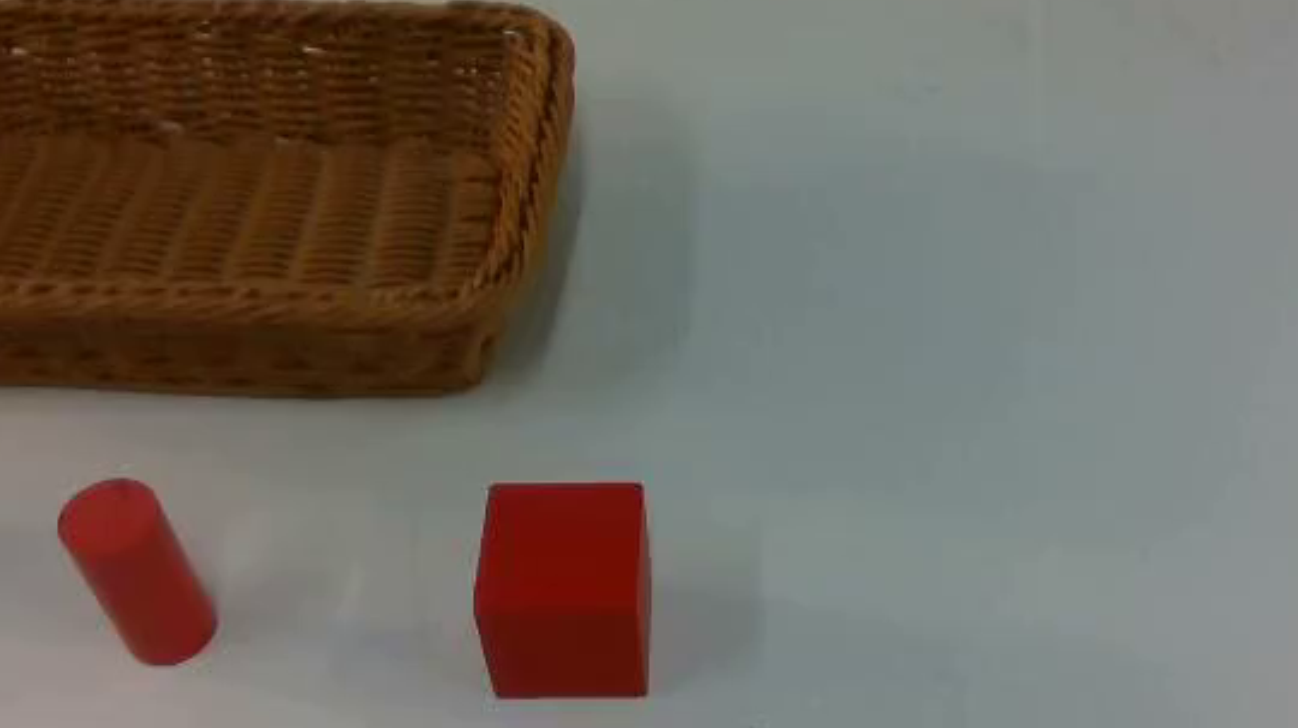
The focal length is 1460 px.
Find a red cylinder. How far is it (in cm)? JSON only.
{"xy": [116, 532], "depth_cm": 42.5}
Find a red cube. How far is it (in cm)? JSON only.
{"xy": [563, 575], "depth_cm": 42.2}
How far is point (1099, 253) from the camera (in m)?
0.59
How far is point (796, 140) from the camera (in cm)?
63.9
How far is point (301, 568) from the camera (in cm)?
49.2
